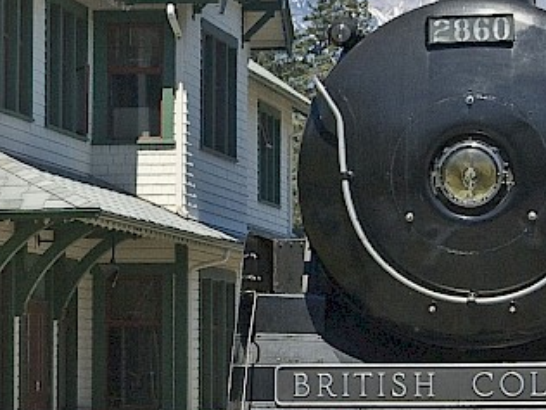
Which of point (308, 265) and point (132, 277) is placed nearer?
point (308, 265)

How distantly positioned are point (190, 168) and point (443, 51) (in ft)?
48.2

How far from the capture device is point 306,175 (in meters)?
11.5

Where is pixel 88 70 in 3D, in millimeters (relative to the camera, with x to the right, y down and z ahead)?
(-2158, -1583, 25137)

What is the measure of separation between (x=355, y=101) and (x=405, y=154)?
458mm

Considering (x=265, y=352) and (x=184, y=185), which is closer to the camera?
(x=265, y=352)

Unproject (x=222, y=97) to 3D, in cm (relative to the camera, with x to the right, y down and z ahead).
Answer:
(-66, -140, 2800)

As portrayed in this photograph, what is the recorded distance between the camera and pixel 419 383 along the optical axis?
36.8 feet

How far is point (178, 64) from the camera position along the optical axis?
25.3 metres

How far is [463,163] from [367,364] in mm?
1230

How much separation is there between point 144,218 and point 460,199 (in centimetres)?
1074

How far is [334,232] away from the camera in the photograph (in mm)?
11318

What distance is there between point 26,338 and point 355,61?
11.8 meters

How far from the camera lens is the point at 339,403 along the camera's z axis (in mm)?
11327

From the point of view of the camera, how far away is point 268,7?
1150 inches

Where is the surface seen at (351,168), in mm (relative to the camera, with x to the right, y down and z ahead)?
(408, -189, 11234)

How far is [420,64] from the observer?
36.6ft

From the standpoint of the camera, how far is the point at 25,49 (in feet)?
74.8

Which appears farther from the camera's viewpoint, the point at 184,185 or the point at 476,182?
the point at 184,185

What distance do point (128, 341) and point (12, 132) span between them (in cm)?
409

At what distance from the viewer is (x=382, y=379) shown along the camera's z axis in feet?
37.0
